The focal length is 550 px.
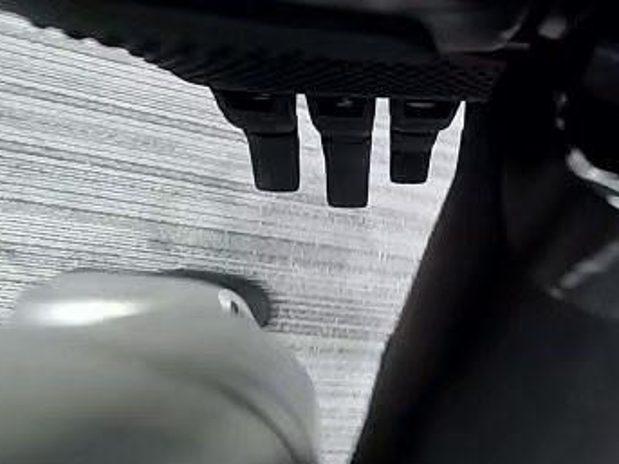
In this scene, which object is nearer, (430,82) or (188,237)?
(430,82)

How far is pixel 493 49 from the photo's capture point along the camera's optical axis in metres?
0.07

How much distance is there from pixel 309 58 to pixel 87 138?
21.33 inches

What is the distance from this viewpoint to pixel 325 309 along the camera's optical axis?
0.59 meters

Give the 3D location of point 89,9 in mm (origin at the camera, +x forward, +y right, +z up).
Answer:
(65, -24, 25)

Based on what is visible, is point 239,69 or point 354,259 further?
point 354,259

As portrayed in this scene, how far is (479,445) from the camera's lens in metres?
0.08

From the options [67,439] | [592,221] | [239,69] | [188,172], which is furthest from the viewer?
[188,172]

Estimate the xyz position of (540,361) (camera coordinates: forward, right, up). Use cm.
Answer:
(6.7, 2.9, -1.7)

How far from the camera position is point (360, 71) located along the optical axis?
75mm

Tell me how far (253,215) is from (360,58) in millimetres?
521

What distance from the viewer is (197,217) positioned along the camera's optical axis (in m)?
0.58

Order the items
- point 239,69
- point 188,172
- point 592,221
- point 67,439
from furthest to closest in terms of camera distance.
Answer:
point 188,172, point 67,439, point 239,69, point 592,221

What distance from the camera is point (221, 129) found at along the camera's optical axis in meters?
0.58

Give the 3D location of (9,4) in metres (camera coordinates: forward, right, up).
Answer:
(0.069, -0.034, 0.026)

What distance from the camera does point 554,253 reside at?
0.06m

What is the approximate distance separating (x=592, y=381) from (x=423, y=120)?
0.232ft

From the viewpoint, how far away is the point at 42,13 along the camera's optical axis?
6.8cm

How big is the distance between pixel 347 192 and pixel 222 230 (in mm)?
409

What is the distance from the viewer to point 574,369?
0.07 meters

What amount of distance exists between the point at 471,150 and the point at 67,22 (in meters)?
0.05

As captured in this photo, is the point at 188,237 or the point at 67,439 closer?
the point at 67,439

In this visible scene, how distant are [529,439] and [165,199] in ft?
1.76
